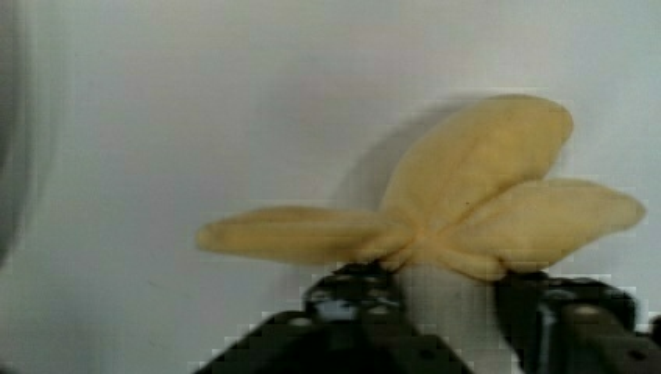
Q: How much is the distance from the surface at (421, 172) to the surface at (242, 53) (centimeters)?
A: 7.7
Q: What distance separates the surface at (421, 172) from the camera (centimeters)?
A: 15.9
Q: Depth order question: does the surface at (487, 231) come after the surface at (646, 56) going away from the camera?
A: No
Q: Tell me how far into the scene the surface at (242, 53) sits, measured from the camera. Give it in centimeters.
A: 17.4
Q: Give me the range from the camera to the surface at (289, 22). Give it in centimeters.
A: 17.4
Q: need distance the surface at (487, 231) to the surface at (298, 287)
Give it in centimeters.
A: 6.8
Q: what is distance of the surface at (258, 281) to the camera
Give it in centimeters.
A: 17.2
